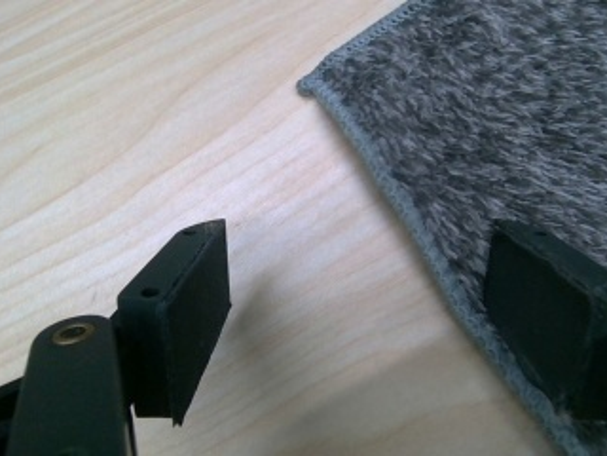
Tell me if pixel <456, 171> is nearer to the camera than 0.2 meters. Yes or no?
Yes
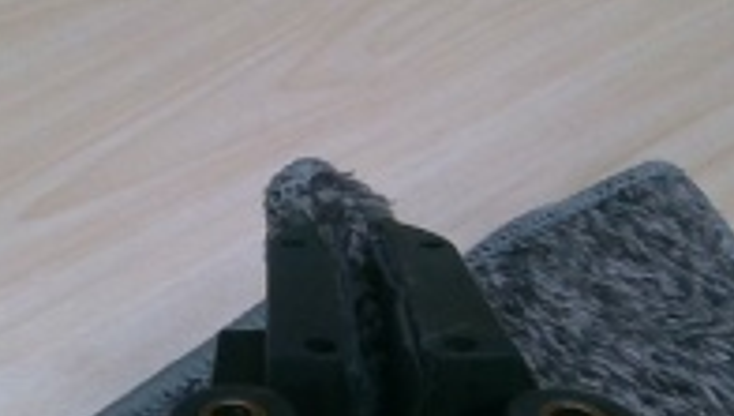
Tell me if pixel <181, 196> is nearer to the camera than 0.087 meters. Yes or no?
No
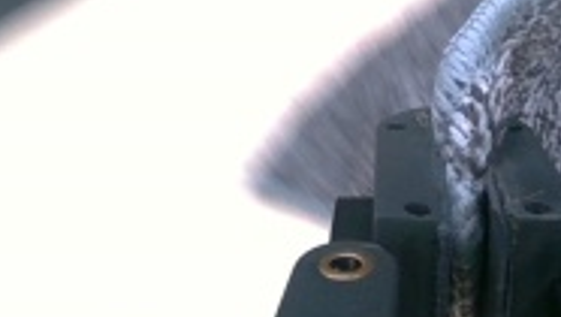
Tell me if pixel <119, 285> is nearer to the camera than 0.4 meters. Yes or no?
Yes
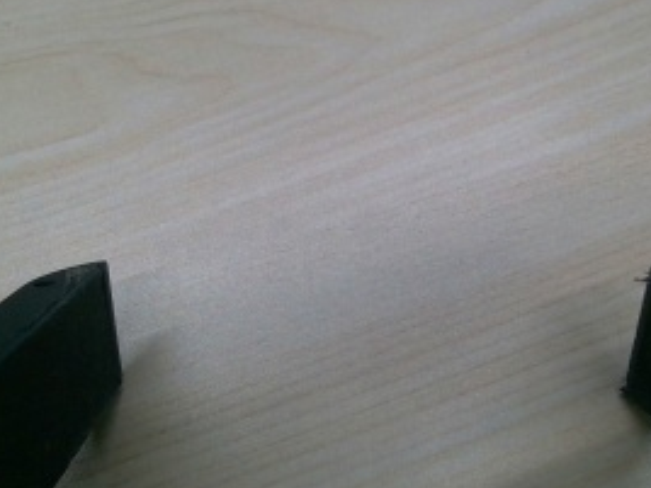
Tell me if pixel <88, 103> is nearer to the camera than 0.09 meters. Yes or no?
No
